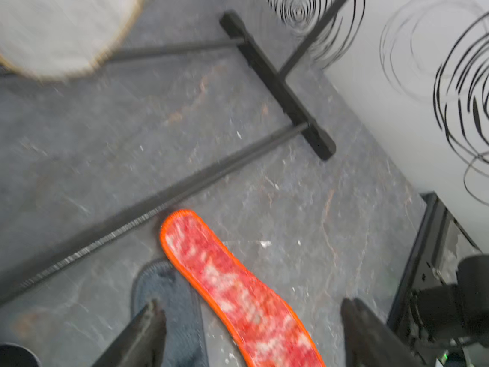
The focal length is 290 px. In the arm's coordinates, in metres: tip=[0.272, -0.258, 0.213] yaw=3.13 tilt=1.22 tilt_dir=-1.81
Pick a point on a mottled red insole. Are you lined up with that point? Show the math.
Mottled red insole: pixel (265, 327)
Where the gripper would land if lowered vertically: (122, 365)
Offset right in the picture ≈ 0.133 m
Offset up in the picture ≈ 0.035 m
Picture right, in the arm's axes = (cos(yaw), sin(yaw)) = (cos(3.13), sin(3.13)) = (-1.000, 0.012)
Picture up, in the arm's axes = (-sin(yaw), cos(yaw)) = (-0.012, -1.000)
Move = offset right · picture right + offset up · picture up = 0.133 · (-1.000, 0.012) + 0.035 · (-0.012, -1.000) = (-0.133, -0.033) m
Goal = tip + move = (0.272, -0.258) + (-0.133, -0.033) = (0.139, -0.291) m
Length of the move = √((-0.133)² + (-0.033)²) = 0.137 m
Lined up (within 0.02 m)? 0.137 ≥ 0.02, so no
